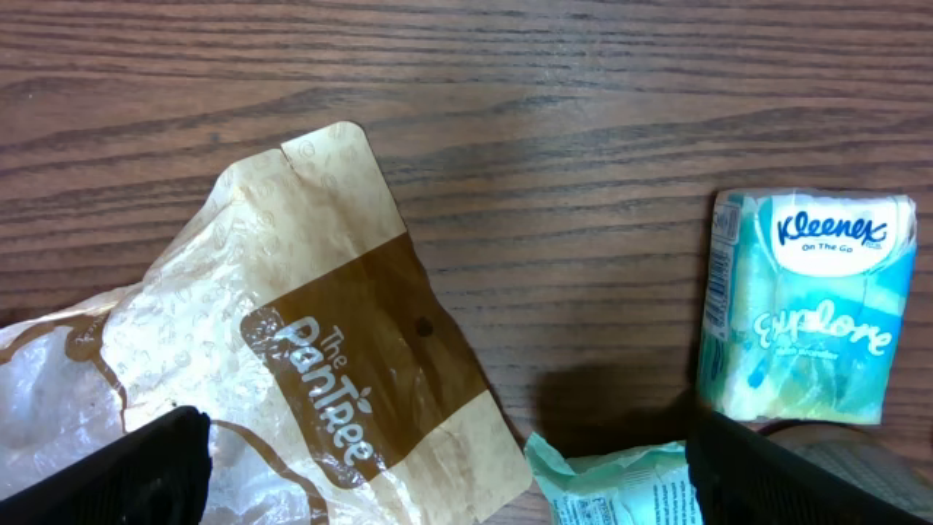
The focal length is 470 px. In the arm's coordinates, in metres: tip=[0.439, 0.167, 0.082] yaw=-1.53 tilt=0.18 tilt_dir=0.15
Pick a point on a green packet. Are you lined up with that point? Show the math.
Green packet: at (627, 487)
Spot straight below the gripper: (467, 295)
Gap right in the image ≈ 0.055 m
Gap up in the image ≈ -0.054 m
Image right, in the arm's axes = (cos(yaw), sin(yaw)) = (cos(-1.53), sin(-1.53)) = (0.041, -0.999)
Image up, in the arm's axes = (-sin(yaw), cos(yaw)) = (0.999, 0.041)
Move = gap right × image right + gap up × image up = 0.055 × (0.041, -0.999) + (-0.054) × (0.999, 0.041) = (-0.052, -0.057) m
Target = tip + move = (0.439, 0.167) + (-0.052, -0.057) = (0.387, 0.110) m
Length of the move = √((-0.052)² + (-0.057)²) = 0.077 m
Lined up (within 0.02 m)? 0.077 ≥ 0.02, so no
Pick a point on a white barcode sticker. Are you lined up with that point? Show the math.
White barcode sticker: at (720, 250)
Spot straight below the gripper: (467, 295)
Gap right in the image ≈ 0.085 m
Gap up in the image ≈ 0.023 m
Image right, in the arm's axes = (cos(yaw), sin(yaw)) = (cos(-1.53), sin(-1.53)) = (0.041, -0.999)
Image up, in the arm's axes = (-sin(yaw), cos(yaw)) = (0.999, 0.041)
Move = gap right × image right + gap up × image up = 0.085 × (0.041, -0.999) + 0.023 × (0.999, 0.041) = (0.026, -0.084) m
Target = tip + move = (0.439, 0.167) + (0.026, -0.084) = (0.465, 0.083) m
Length of the move = √(0.026² + (-0.084)²) = 0.088 m
Lined up (within 0.02 m)? 0.088 ≥ 0.02, so no
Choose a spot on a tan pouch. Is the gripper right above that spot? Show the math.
Tan pouch: at (283, 328)
Spot straight below the gripper: (467, 295)
Gap right in the image ≈ -0.057 m
Gap up in the image ≈ -0.001 m
Image right, in the arm's axes = (cos(yaw), sin(yaw)) = (cos(-1.53), sin(-1.53)) = (0.041, -0.999)
Image up, in the arm's axes = (-sin(yaw), cos(yaw)) = (0.999, 0.041)
Move = gap right × image right + gap up × image up = -0.057 × (0.041, -0.999) + (-0.001) × (0.999, 0.041) = (-0.003, 0.057) m
Target = tip + move = (0.439, 0.167) + (-0.003, 0.057) = (0.436, 0.224) m
Length of the move = √((-0.003)² + 0.057²) = 0.057 m
Lined up (within 0.02 m)? 0.057 ≥ 0.02, so no
